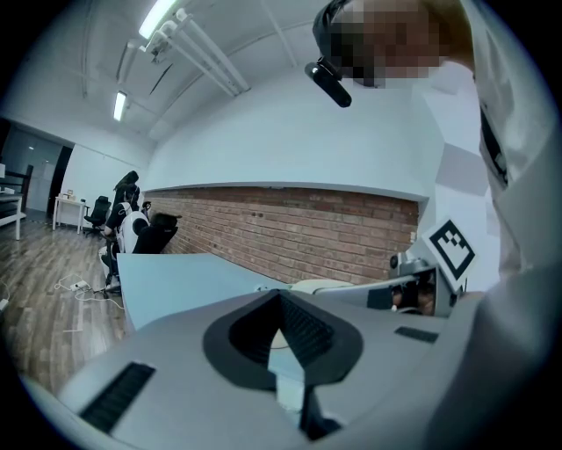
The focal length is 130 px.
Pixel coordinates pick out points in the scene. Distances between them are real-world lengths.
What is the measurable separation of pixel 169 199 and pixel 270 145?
2.081m

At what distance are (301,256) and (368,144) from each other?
81.3 centimetres

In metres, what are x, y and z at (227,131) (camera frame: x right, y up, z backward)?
(-0.557, 0.989, -1.189)

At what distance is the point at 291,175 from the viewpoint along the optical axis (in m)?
0.805

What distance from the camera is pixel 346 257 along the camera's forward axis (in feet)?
2.406

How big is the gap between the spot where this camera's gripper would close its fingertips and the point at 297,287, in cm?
4.8

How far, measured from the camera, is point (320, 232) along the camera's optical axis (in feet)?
2.692

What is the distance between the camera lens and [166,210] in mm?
1887

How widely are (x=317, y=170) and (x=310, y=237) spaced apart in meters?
0.425

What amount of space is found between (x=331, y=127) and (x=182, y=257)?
142.5cm

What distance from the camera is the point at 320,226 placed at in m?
0.829

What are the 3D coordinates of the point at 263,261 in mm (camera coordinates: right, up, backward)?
(-120, -280, -955)

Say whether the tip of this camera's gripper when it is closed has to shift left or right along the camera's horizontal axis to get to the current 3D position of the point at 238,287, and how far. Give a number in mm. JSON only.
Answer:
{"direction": "left", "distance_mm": 235}

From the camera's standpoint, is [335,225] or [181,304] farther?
[335,225]

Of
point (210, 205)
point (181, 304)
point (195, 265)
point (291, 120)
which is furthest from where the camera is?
point (210, 205)

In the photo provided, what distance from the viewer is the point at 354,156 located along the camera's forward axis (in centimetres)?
65.6

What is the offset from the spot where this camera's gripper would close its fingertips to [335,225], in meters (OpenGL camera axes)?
(0.340, 0.043, -0.678)

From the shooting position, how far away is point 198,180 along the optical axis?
1258 mm

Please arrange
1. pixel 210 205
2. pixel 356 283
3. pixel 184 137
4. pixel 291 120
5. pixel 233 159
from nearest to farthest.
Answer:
1. pixel 356 283
2. pixel 291 120
3. pixel 233 159
4. pixel 210 205
5. pixel 184 137

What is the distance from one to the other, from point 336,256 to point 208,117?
7.853 ft

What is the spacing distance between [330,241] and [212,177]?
1.175m

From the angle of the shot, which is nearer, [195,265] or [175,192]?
[195,265]

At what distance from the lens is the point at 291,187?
3.116 feet

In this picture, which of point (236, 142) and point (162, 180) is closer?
point (236, 142)

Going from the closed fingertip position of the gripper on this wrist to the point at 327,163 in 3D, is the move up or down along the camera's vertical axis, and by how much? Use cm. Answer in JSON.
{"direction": "up", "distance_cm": 40.8}

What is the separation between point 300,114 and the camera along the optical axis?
846 millimetres

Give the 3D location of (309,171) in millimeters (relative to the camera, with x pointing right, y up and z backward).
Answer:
(178, 315, -757)
